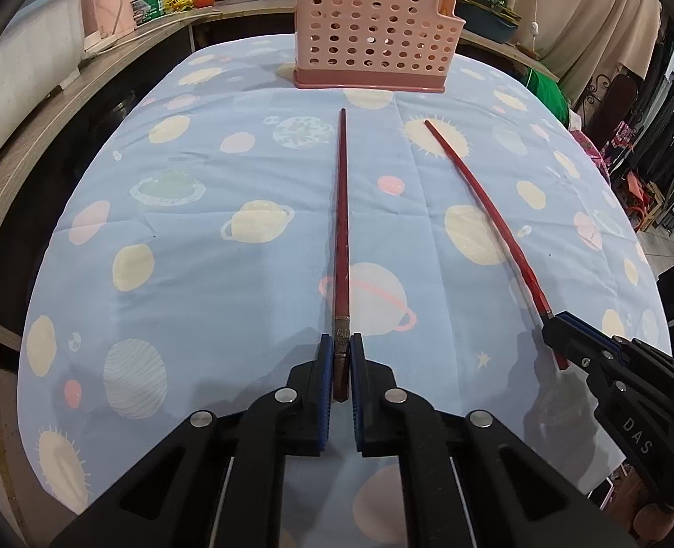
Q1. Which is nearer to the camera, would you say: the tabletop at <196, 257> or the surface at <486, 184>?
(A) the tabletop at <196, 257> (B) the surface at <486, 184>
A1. A

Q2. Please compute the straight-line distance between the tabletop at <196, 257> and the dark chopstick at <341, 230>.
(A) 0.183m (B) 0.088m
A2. B

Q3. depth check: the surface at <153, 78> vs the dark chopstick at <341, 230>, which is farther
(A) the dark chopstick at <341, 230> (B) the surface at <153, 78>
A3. B

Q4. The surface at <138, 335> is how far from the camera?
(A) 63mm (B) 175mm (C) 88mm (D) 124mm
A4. D

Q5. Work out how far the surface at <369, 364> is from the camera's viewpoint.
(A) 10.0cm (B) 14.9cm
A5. A

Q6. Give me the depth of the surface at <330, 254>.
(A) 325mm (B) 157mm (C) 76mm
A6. B

